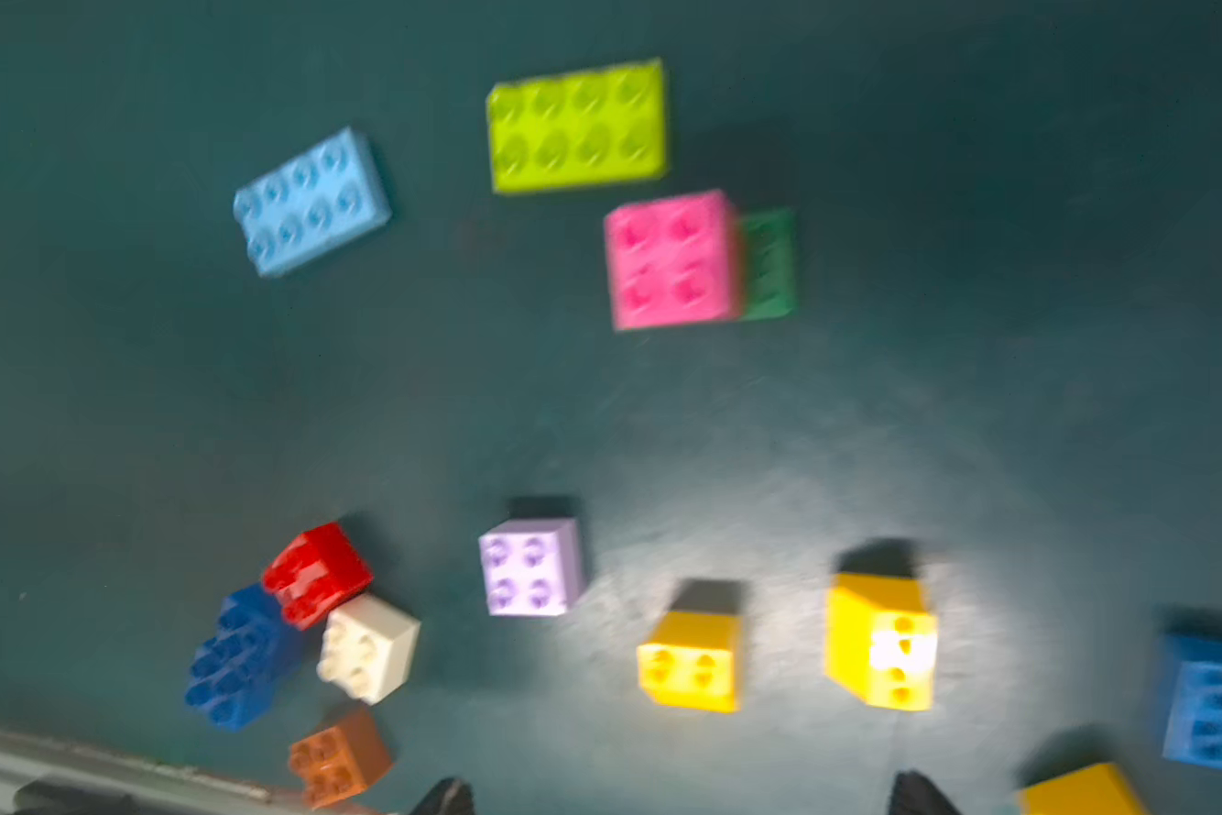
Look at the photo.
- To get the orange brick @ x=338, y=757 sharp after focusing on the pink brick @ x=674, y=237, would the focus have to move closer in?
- no
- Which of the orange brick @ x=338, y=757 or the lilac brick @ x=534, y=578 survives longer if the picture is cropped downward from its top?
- the orange brick
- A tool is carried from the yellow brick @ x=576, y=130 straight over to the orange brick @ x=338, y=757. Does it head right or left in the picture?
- left
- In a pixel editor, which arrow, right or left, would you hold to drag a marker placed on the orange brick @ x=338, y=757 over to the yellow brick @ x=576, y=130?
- right
